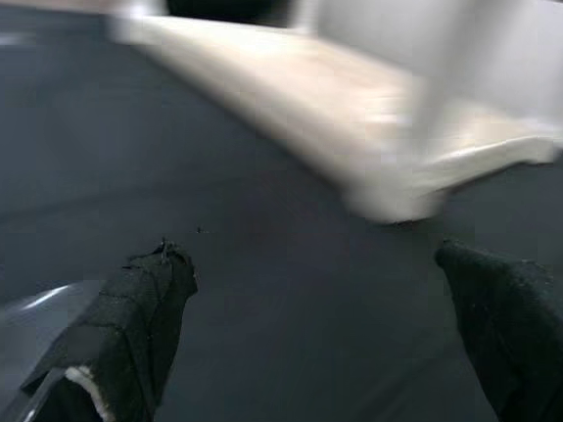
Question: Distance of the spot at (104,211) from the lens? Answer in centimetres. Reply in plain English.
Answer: The spot at (104,211) is at a depth of 22.0 cm.

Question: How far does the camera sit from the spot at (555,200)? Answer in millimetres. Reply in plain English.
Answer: Measured from the camera, the spot at (555,200) is 382 mm away.

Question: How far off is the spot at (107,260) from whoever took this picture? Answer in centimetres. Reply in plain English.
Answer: From where the picture was taken, the spot at (107,260) is about 18.9 cm away.

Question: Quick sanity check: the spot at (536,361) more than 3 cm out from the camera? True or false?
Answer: True.

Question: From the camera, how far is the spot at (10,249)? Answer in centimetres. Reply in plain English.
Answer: The depth of the spot at (10,249) is 18.3 cm.

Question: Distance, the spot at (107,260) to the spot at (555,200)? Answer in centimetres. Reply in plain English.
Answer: The spot at (107,260) and the spot at (555,200) are 40.3 cm apart.

